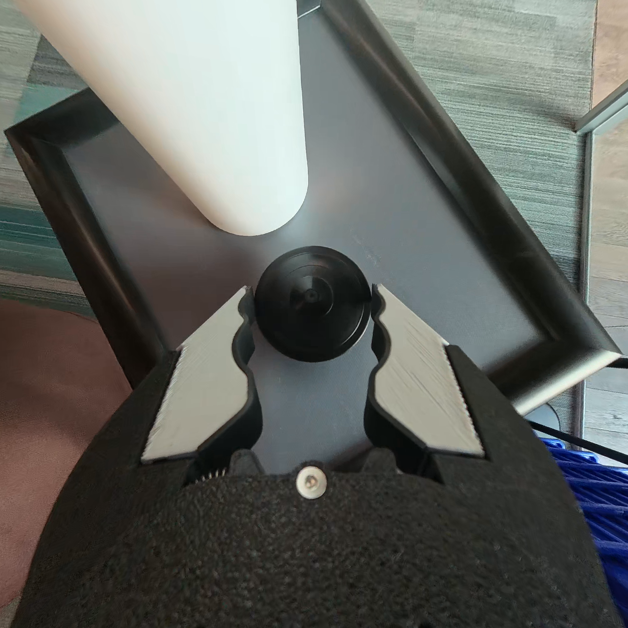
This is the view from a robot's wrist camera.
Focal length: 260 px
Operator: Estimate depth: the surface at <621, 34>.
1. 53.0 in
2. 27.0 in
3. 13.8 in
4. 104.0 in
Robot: 1
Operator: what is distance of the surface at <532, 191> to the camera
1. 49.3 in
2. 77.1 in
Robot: 1
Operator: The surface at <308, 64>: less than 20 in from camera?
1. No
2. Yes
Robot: 2
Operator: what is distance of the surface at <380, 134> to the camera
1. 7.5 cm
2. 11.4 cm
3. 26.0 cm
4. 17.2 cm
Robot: 4
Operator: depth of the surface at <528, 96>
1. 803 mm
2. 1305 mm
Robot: 2
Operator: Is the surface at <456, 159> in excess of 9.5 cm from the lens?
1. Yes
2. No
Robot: 1
